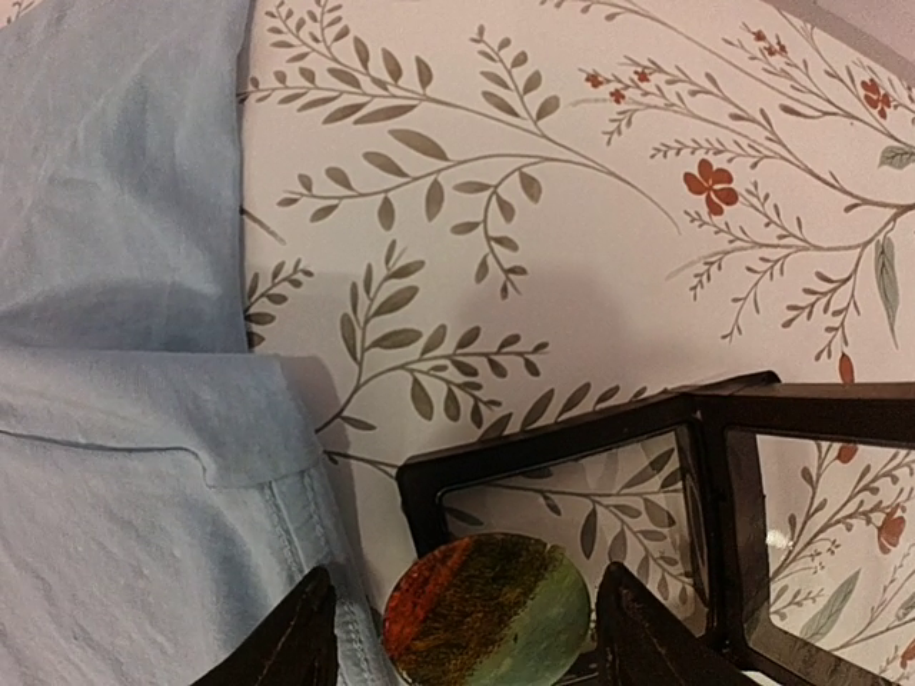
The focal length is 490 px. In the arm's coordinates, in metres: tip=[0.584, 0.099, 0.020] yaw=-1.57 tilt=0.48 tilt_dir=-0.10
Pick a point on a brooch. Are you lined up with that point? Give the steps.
Brooch: at (486, 612)
Going straight down, the gripper lands at: (466, 589)
Gap right in the picture ≈ 0.004 m
Gap up in the picture ≈ -0.002 m
Picture right, in the arm's axes = (cos(yaw), sin(yaw)) = (cos(-1.57), sin(-1.57)) = (0.001, -1.000)
Picture up, in the arm's axes = (-sin(yaw), cos(yaw)) = (1.000, 0.001)
Move = gap right · picture right + gap up · picture up = 0.004 · (0.001, -1.000) + (-0.002) · (1.000, 0.001) = (-0.002, -0.004) m
New position = tip + move = (0.584, 0.099) + (-0.002, -0.004) = (0.582, 0.095) m
Distance to move = √((-0.002)² + (-0.004)²) = 0.004 m
Lined up (within 0.02 m)? 0.004 < 0.02, so yes
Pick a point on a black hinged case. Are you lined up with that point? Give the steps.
Black hinged case: at (551, 429)
Going straight down, the gripper lands at: (466, 589)
Gap right in the picture ≈ 0.019 m
Gap up in the picture ≈ 0.033 m
Picture right, in the arm's axes = (cos(yaw), sin(yaw)) = (cos(-1.57), sin(-1.57)) = (0.001, -1.000)
Picture up, in the arm's axes = (-sin(yaw), cos(yaw)) = (1.000, 0.001)
Move = gap right · picture right + gap up · picture up = 0.019 · (0.001, -1.000) + 0.033 · (1.000, 0.001) = (0.033, -0.019) m
New position = tip + move = (0.584, 0.099) + (0.033, -0.019) = (0.617, 0.080) m
Distance to move = √(0.033² + (-0.019)²) = 0.038 m
Lined up (within 0.02 m)? 0.038 ≥ 0.02, so no
